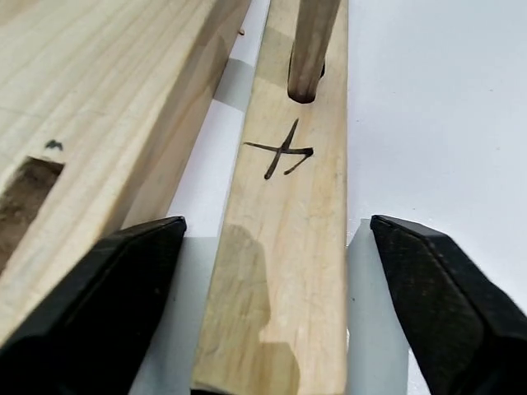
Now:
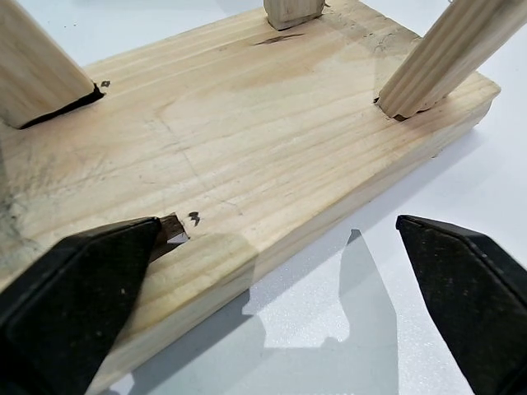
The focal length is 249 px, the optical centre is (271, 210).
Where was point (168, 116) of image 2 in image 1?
out of view
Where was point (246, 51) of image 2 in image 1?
out of view
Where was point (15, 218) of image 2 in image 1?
out of view
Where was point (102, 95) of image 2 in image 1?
out of view
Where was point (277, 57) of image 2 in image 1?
out of view
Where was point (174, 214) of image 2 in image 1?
moved
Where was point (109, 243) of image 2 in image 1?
on the gripper
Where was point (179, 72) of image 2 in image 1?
out of view
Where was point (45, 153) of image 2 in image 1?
out of view
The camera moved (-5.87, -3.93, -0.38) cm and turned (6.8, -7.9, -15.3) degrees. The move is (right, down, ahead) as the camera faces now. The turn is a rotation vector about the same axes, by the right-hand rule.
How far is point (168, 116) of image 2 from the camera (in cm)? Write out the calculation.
Same point in image 1: out of view, so can't triangulate
Estimated depth ≈ 12.1 cm
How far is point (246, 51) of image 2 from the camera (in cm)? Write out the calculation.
Same point in image 1: out of view, so can't triangulate
Estimated depth ≈ 14.6 cm
